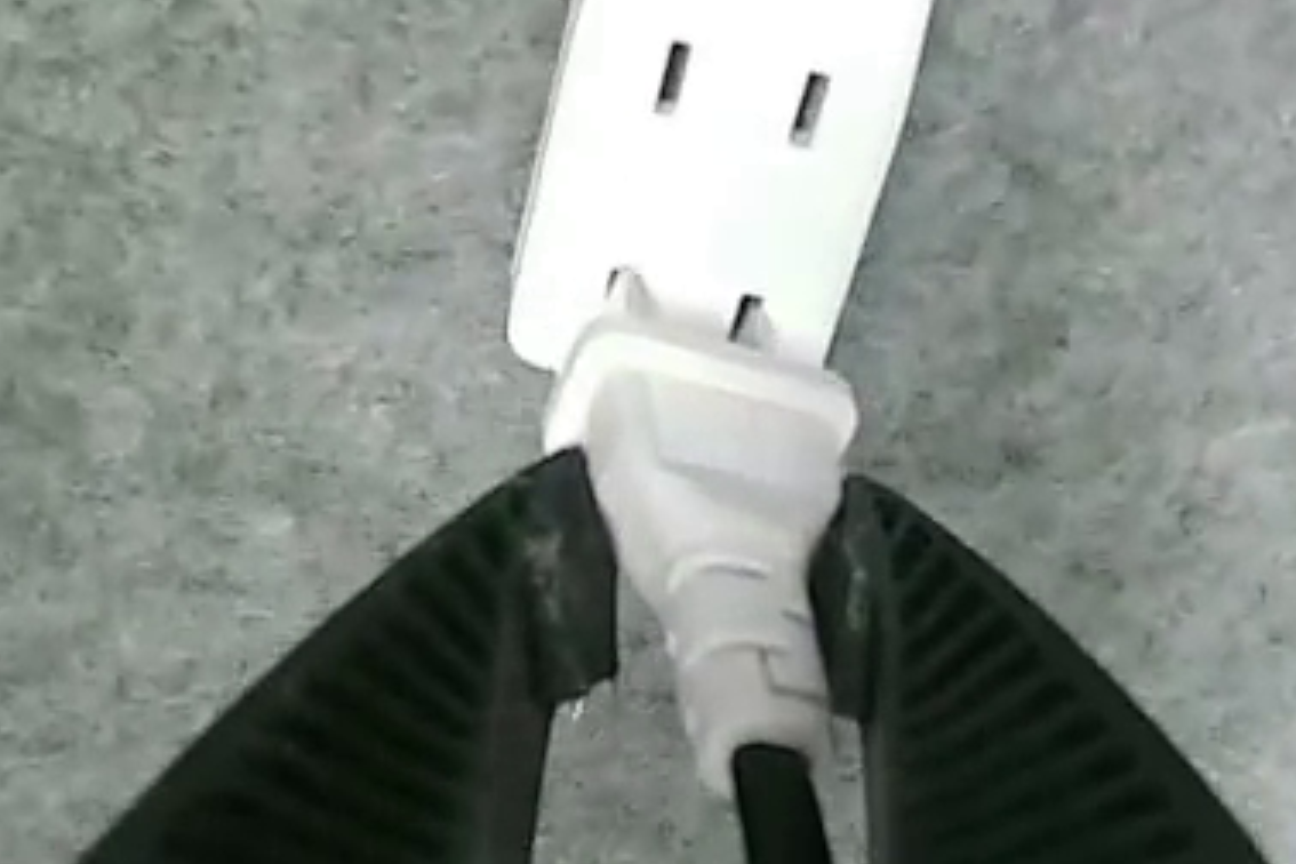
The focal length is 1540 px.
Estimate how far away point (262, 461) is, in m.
0.163
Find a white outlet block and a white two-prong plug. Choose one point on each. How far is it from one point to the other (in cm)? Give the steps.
White outlet block: at (738, 66), depth ~ 12.6 cm
White two-prong plug: at (701, 468), depth ~ 12.1 cm
Gap across the image ~ 3.2 cm
Depth gap = 12.6 - 12.1 = 0.5 cm
Total distance = sqrt(gap across the image**2 + depth gap**2) = sqrt(3.2**2 + 0.5**2) = 3.2 cm
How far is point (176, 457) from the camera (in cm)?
16.2
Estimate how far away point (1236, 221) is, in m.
0.162
